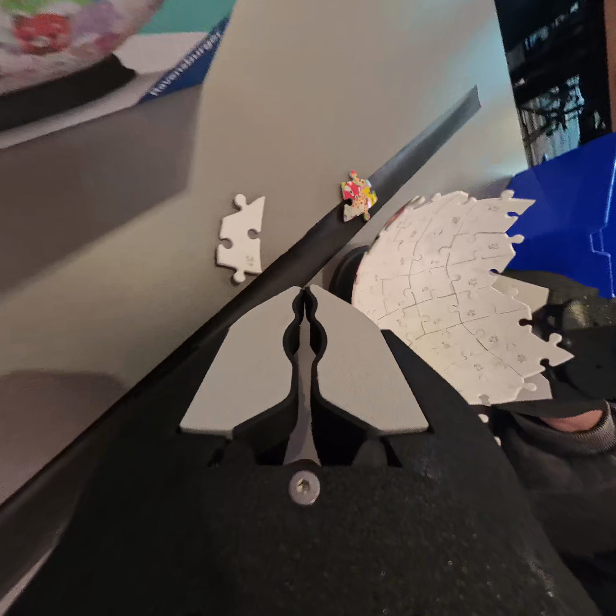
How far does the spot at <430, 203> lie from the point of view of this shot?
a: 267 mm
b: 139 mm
b
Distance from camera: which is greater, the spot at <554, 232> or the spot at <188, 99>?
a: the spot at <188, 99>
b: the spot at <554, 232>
b
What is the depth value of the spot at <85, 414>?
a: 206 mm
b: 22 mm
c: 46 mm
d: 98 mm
d
